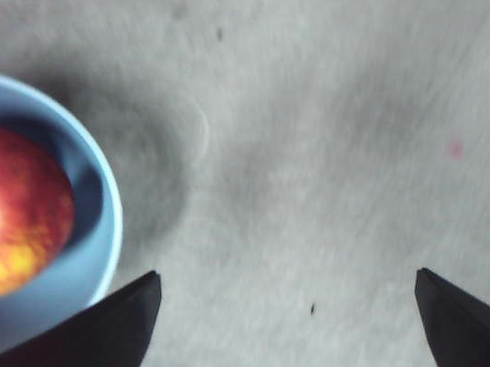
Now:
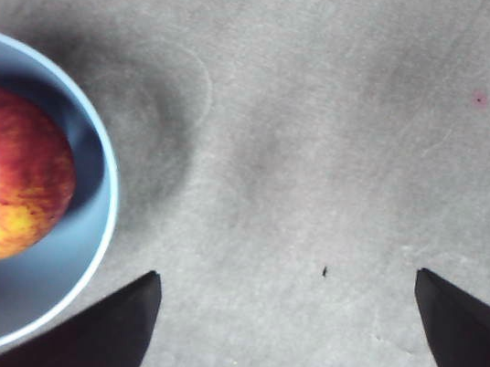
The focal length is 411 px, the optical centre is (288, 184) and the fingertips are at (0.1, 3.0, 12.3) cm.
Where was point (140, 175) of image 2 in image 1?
[136, 213]
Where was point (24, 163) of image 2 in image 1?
[30, 204]
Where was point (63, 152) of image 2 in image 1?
[64, 190]
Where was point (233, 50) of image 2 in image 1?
[231, 99]
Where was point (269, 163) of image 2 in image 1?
[261, 204]
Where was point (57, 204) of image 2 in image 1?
[57, 241]
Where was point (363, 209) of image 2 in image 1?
[349, 249]
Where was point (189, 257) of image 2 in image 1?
[180, 294]
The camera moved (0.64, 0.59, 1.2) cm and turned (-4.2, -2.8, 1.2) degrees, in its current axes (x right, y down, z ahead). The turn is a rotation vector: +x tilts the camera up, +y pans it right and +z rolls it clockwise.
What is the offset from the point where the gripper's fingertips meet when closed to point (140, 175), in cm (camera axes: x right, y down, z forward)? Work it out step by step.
Match in image 1: (136, 213)
Lens distortion: small
Without the rotation = (136, 213) rotated by (4.2, 2.8, -1.2) degrees = (159, 185)
Disparity in x = 159 - 140 = 19 px
Pixels from centre = 159 - 288 = -129 px
Depth = (focal length * move right - pixels from centre * move ahead) / disparity = (411 * 0.64 - (-129) * 1.2) / 19 = (263.04 - (-154.8)) / 19 = 417.84 / 19 = 22.0 cm
Right of the camera = (x - centre x) * depth / focal length = (140 - 288) * 22.0 / 411 = -7.9 cm
Down from the camera = (y - centre y) * depth / focal length = (175 - 184) * 22.0 / 411 = -0.5 cm
From the fingertips = (right, down, depth) - fingertips = (-7.9, -0.5, 22.0) - (0.1, 3.0, 12.3) = (-8.0, -3.5, 9.7) cm
Between the fingers? no
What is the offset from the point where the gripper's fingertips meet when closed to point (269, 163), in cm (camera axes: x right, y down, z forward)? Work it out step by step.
Match in image 1: (261, 204)
Lens distortion: small
Without the rotation = (261, 204) rotated by (4.2, 2.8, -1.2) degrees = (281, 174)
Disparity in x = 281 - 269 = 12 px
Pixels from centre = 281 - 288 = -7 px
Depth = (focal length * move right - pixels from centre * move ahead) / disparity = (411 * 0.64 - (-7) * 1.2) / 12 = (263.04 - (-8.4)) / 12 = 271.44 / 12 = 22.6 cm
Right of the camera = (x - centre x) * depth / focal length = (269 - 288) * 22.6 / 411 = -1.0 cm
Down from the camera = (y - centre y) * depth / focal length = (163 - 184) * 22.6 / 411 = -1.2 cm
From the fingertips = (right, down, depth) - fingertips = (-1.0, -1.2, 22.6) - (0.1, 3.0, 12.3) = (-1.1, -4.2, 10.3) cm
Between the fingers? no
